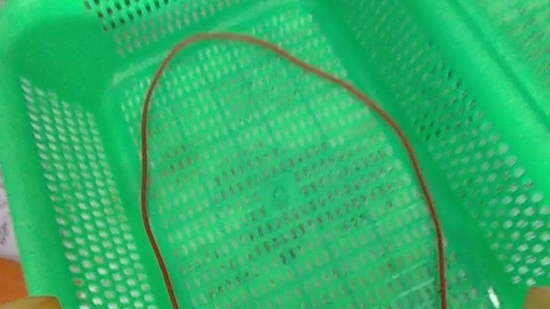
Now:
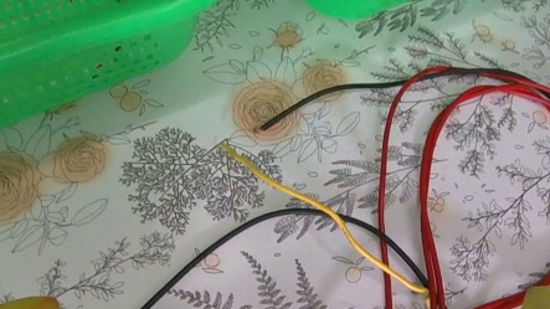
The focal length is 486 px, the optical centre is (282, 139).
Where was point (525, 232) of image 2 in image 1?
out of view
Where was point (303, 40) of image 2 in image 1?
out of view
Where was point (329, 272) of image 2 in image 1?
out of view
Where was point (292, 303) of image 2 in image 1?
out of view
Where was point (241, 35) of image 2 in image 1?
out of view
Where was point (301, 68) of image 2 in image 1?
out of view
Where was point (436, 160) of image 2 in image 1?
out of view
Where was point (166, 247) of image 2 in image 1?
out of view
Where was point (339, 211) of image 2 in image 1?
out of view
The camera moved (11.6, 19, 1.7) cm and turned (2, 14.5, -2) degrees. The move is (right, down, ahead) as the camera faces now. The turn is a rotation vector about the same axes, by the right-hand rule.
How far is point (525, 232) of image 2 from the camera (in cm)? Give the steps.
Same point in image 1: out of view, so can't triangulate
Depth ≈ 27.2 cm
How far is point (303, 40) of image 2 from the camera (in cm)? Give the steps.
Same point in image 1: out of view, so can't triangulate
Depth ≈ 30.7 cm
